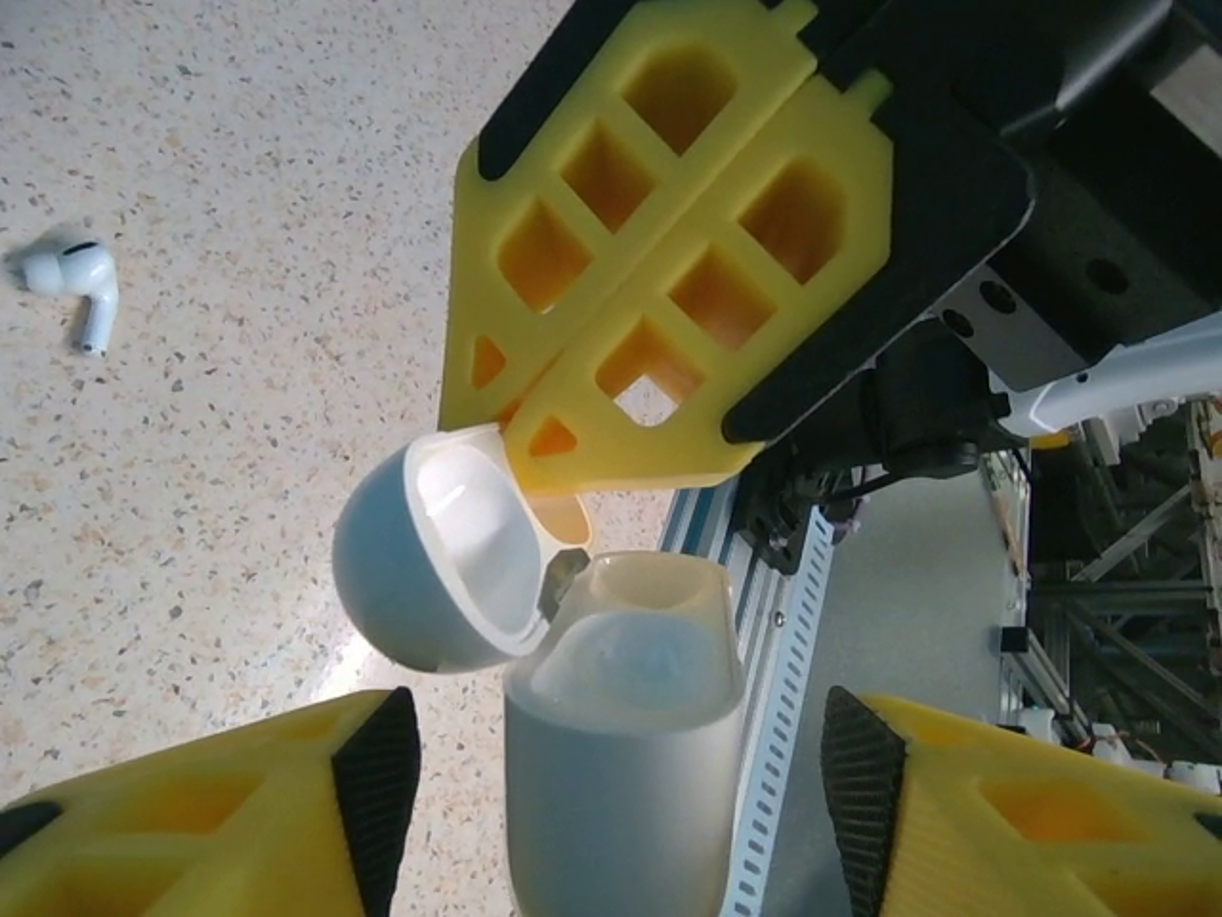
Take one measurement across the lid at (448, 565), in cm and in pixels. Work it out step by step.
Real size: about 2.3 cm
Endpoints: (377, 649), (518, 485)
Size in pixels = sqrt((518 - 377)^2 + (649 - 485)^2) = 216 px
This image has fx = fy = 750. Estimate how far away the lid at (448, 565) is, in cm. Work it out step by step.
Depth = focal length * real size / size in pixels = 750 * 2.3 / 216 = 8.0 cm
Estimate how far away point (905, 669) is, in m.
0.613
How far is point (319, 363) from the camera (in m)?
0.273
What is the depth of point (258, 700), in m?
0.240
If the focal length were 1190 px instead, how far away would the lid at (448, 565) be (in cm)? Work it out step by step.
Depth = focal length * real size / size in pixels = 1190 * 2.3 / 216 = 12.7 cm
